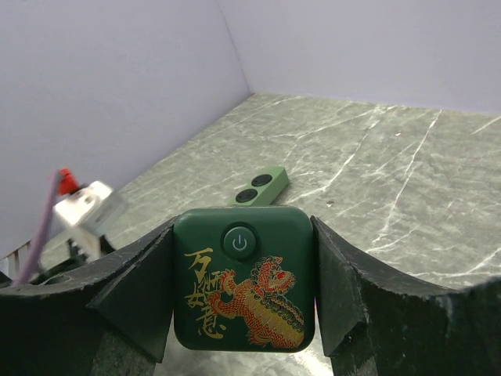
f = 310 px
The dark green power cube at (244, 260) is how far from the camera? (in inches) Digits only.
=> 4.6
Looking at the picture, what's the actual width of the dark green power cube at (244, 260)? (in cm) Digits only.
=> 5.3
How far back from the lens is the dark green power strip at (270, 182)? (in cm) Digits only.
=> 50.3
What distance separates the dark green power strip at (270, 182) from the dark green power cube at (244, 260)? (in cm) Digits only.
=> 38.8
